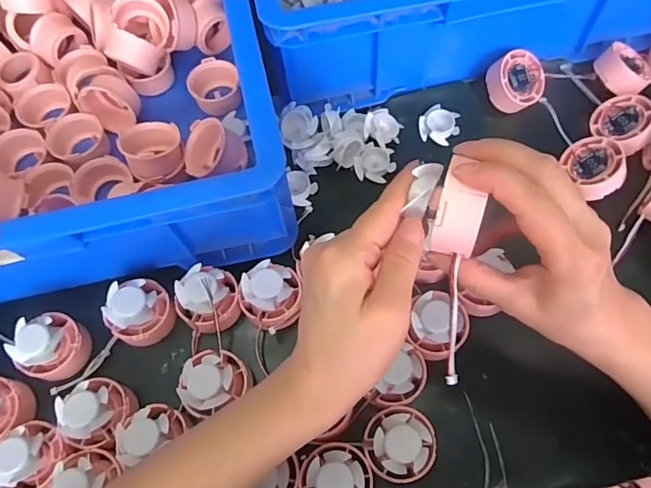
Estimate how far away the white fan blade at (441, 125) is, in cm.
48.5
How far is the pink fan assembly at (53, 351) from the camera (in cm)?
39.8
